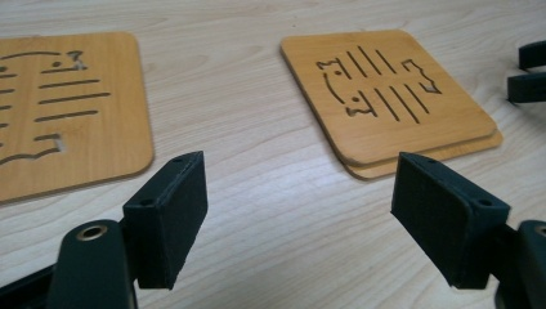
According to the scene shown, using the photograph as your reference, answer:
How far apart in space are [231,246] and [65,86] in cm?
15.7

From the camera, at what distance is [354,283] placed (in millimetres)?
143

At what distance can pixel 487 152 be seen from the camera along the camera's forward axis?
0.210 m

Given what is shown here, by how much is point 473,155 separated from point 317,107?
12.1 centimetres

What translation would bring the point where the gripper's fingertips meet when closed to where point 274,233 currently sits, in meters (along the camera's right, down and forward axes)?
(-0.009, 0.036, 0.039)

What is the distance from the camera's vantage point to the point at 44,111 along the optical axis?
174mm

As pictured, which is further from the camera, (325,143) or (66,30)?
(66,30)

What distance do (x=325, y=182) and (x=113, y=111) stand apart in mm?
144

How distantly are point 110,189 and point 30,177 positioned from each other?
41mm

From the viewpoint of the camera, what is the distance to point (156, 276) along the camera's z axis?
0.069 metres

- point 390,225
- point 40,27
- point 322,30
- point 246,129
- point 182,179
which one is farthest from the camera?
point 322,30

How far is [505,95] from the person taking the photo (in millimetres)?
255

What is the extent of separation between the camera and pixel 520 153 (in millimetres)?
214

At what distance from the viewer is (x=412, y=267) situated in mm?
152

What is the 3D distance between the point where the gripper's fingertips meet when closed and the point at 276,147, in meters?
0.074

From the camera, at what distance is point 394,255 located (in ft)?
0.507

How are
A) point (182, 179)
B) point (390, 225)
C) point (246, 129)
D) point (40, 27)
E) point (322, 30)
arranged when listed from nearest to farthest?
point (182, 179), point (390, 225), point (246, 129), point (40, 27), point (322, 30)

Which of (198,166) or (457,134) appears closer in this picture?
(198,166)

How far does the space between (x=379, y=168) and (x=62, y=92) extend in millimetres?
216

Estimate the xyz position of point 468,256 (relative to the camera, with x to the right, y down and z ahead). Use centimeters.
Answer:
(4.7, 2.5, 6.7)

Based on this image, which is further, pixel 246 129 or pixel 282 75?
pixel 282 75

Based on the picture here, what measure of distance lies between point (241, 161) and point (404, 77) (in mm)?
161

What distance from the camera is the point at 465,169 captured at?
0.647ft

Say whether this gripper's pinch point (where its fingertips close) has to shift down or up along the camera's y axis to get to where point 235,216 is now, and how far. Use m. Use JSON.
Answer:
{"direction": "down", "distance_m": 0.027}

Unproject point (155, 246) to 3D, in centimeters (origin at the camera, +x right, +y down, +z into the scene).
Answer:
(-2.9, 2.2, 6.8)

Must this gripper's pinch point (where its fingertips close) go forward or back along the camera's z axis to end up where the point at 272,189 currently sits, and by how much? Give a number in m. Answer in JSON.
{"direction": "forward", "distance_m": 0.054}

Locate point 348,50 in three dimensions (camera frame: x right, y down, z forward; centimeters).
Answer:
(6.7, -9.3, 24.9)
